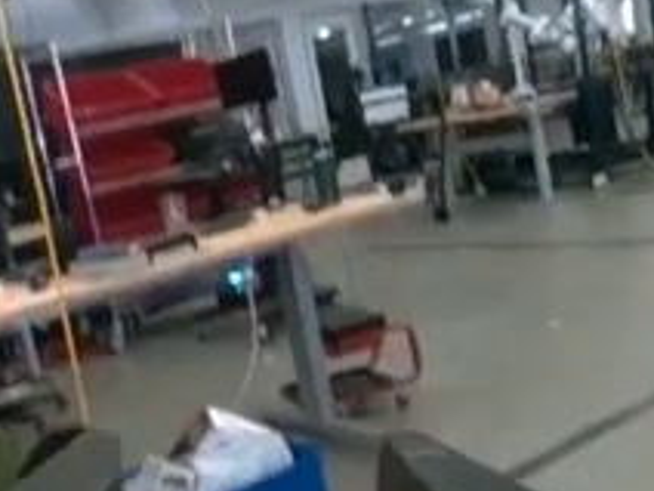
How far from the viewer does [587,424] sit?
3.023 metres

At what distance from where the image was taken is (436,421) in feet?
10.722

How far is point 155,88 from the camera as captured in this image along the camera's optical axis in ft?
16.124

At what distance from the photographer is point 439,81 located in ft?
18.934

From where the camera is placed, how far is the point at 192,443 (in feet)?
8.634

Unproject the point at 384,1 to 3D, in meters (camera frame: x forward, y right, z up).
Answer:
(5.636, 0.276, 1.315)

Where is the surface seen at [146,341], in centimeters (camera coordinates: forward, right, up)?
(497.7, -92.3, -48.5)

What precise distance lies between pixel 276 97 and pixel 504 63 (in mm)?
1572

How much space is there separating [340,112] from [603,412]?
2.827 m

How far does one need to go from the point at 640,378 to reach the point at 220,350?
1.848m

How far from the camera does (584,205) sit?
20.351 ft

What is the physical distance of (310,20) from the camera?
548.6 centimetres

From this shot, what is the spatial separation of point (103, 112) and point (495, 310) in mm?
2045

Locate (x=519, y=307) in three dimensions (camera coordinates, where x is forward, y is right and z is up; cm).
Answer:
(446.4, 79.3, -27.1)

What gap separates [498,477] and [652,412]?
3129mm

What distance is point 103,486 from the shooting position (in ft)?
0.284

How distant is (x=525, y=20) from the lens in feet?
19.373

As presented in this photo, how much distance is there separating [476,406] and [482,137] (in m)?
3.022
